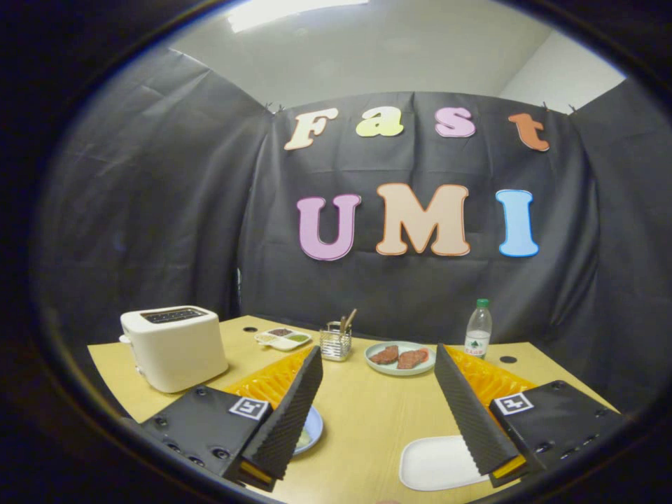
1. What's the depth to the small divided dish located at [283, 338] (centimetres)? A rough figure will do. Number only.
71
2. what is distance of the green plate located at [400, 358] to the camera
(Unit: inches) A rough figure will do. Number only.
22
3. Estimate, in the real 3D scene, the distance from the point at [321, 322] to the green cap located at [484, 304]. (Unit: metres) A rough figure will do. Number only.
0.70
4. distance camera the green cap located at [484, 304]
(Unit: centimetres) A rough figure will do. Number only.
45
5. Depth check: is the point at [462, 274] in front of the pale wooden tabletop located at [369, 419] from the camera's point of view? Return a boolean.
false
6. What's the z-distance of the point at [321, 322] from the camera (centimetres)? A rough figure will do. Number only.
97
